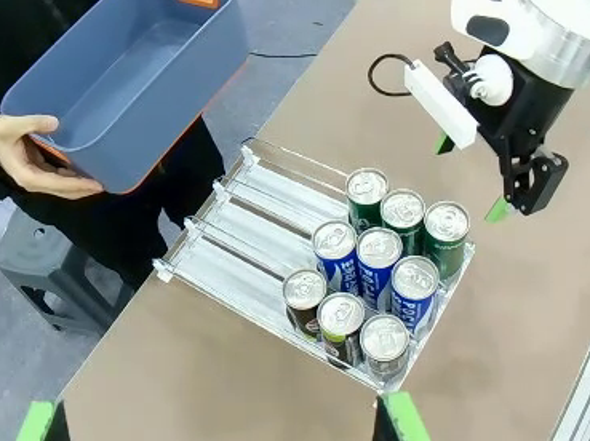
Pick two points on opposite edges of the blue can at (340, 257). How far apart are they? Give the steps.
True size ~ 4.3 cm
Edges: (317, 259), (356, 257)
Size in pixels = sqrt((356 - 317)**2 + (259 - 257)**2) = 39 px
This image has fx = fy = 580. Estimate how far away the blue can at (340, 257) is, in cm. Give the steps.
Distance from the camera = focal length * true size / size in pixels = 580 * 4.3 / 39 = 63.9 cm
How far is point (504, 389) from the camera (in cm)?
63.4
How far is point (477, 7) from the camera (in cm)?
38.0
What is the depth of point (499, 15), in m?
0.37
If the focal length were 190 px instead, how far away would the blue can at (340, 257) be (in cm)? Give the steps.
Distance from the camera = focal length * true size / size in pixels = 190 * 4.3 / 39 = 20.9 cm
